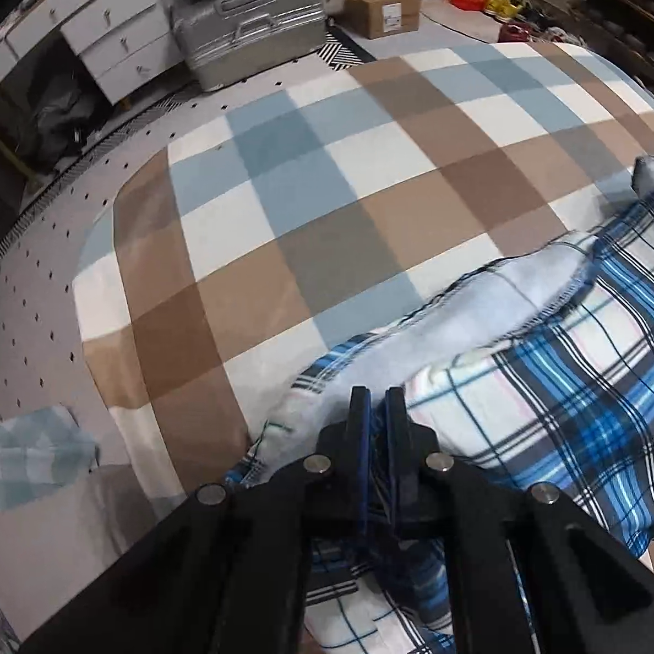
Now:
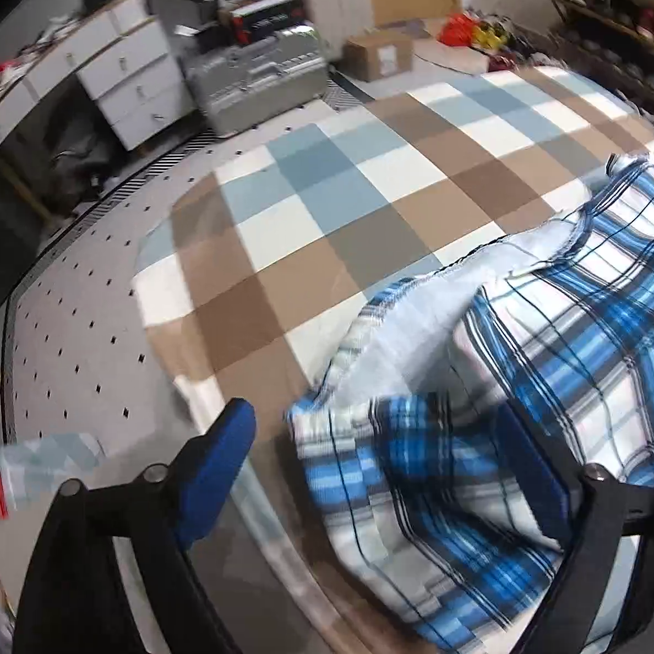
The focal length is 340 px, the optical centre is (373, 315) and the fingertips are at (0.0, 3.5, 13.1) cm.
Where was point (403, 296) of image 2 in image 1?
[349, 365]
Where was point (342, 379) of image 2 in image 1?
[274, 457]
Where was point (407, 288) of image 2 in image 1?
[356, 352]
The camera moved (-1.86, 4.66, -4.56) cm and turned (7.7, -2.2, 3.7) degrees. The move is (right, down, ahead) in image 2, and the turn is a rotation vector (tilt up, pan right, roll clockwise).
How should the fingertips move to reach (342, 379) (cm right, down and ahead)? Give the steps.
Same point in image 1: (274, 457)
Lens distortion: noticeable, but triangulation still works here
Corrected for the turn = (274, 457) rotated by (-7.7, 2.2, -3.7) degrees = (293, 519)
Shift in y = 519 - 379 = 140 px
Pixels from centre = 519 - 315 = 204 px
Depth = (focal length × move down - pixels from centre × move ahead) / shift = (340 × 4.66 - 204 × (-4.56)) / 140 = (1584.4 - (-930.24)) / 140 = 2514.64 / 140 = 18.0 cm
Right of the camera = (x - centre x) × depth / focal length = (342 - 373) × 18.0 / 340 = -1.6 cm
Down from the camera = (y - centre y) × depth / focal length = (379 - 315) × 18.0 / 340 = 3.4 cm
From the fingertips = (right, down, depth) - fingertips = (-1.6, 3.4, 18.0) - (0.0, 3.5, 13.1) = (-1.6, -0.1, 4.9) cm
Between the fingers? no
